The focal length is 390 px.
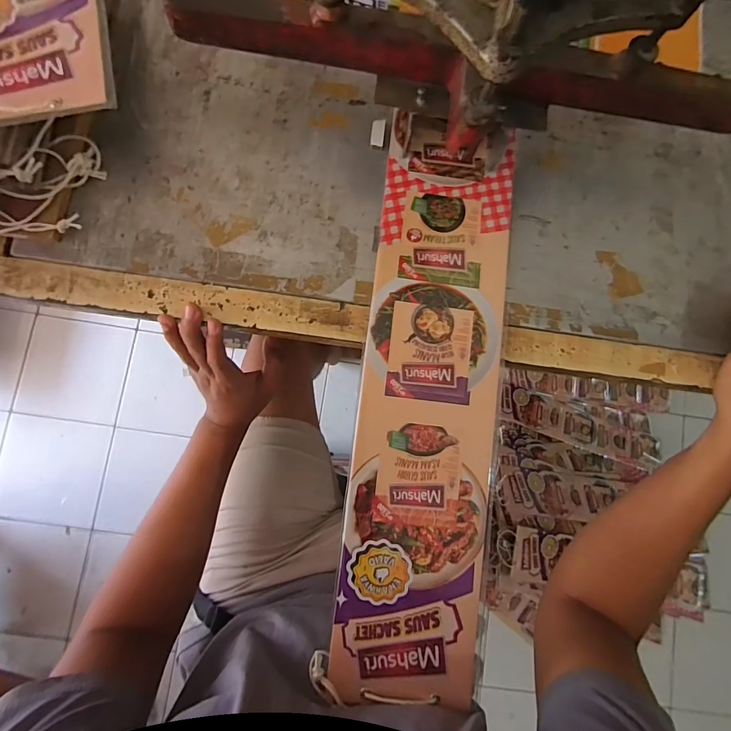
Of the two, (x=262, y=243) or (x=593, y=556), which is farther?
(x=593, y=556)

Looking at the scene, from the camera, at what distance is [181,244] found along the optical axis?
0.359 meters

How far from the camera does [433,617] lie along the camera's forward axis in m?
0.344

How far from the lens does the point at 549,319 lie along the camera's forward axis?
1.229 ft

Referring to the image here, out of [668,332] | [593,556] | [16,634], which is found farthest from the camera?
[16,634]

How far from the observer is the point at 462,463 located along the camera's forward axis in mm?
355

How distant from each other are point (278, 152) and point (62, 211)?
200mm

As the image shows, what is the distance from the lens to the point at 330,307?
366mm

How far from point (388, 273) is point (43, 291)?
0.310 meters

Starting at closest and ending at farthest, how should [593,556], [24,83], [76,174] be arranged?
[24,83], [76,174], [593,556]

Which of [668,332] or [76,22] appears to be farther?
[668,332]

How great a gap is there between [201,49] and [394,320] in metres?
0.328

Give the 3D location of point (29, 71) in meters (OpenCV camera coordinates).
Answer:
(-0.261, -0.228, 0.304)

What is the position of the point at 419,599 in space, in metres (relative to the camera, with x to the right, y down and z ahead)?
(0.048, 0.205, 0.344)

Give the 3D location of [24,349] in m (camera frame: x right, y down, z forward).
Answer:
(-1.076, -0.050, 1.236)

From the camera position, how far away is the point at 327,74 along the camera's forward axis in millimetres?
395

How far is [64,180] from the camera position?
0.343 m

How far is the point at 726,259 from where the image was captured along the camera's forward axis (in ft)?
1.293

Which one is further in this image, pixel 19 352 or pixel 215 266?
pixel 19 352

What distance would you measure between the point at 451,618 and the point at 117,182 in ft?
1.625

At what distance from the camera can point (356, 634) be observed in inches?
13.26

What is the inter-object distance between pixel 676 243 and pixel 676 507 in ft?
0.864

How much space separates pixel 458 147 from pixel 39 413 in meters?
1.461
